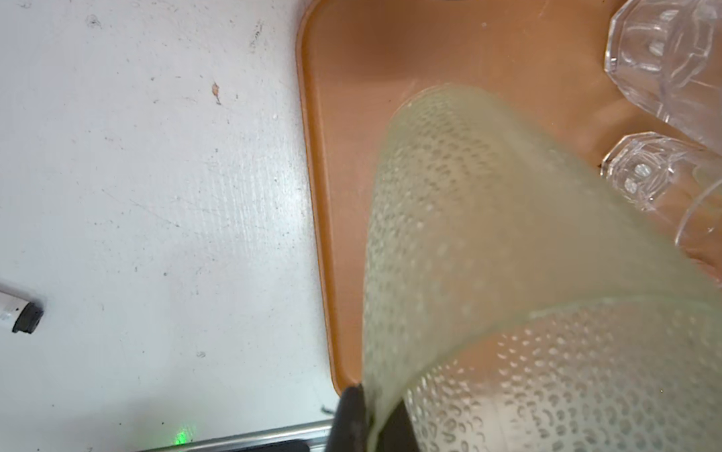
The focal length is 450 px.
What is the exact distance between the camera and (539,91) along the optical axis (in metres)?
0.25

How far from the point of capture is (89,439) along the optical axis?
334 millimetres

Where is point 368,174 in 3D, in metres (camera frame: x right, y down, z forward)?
(0.004, -0.029, 0.258)

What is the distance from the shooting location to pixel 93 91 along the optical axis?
0.732 feet

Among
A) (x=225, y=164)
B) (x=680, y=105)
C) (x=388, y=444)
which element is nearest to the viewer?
(x=388, y=444)

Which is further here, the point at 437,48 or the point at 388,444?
the point at 437,48

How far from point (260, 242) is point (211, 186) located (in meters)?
0.04

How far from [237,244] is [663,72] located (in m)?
0.24

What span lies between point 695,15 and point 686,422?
0.16 m

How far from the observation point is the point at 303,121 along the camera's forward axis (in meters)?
0.24

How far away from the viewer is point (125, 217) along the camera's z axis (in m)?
0.26

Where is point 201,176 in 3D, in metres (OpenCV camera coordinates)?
(-0.089, -0.027, 0.251)

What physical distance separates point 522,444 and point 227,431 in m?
0.27

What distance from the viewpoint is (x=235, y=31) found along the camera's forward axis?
0.22 m

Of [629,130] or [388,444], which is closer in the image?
[388,444]

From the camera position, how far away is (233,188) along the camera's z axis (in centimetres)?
25.7

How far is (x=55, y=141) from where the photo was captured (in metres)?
0.23

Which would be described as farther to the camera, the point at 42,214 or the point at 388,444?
the point at 42,214

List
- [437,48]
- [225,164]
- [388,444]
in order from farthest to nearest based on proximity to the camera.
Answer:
[225,164] → [437,48] → [388,444]

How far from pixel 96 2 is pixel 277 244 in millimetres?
151

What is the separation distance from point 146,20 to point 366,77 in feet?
0.36

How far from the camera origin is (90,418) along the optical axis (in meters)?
0.33

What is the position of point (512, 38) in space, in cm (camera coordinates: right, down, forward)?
(8.2, -9.5, 23.1)
